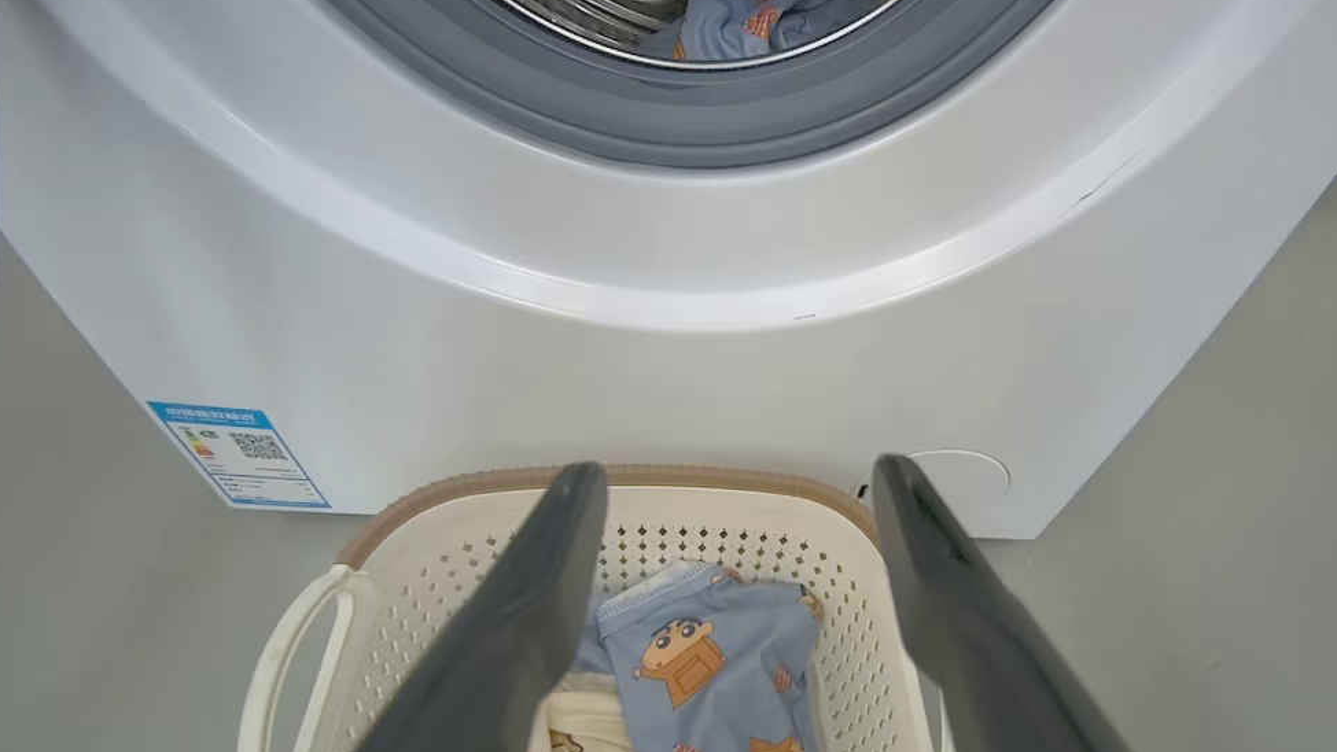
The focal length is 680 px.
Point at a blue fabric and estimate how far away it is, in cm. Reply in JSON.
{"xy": [708, 637], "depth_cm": 39.7}
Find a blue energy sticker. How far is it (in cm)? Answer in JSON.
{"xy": [232, 441], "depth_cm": 38.6}
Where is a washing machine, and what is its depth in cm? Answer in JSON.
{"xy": [439, 242], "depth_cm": 30.2}
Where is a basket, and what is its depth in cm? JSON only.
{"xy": [769, 523], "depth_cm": 39.6}
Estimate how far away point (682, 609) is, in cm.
40.8
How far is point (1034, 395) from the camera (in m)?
0.38
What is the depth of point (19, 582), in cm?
41.4
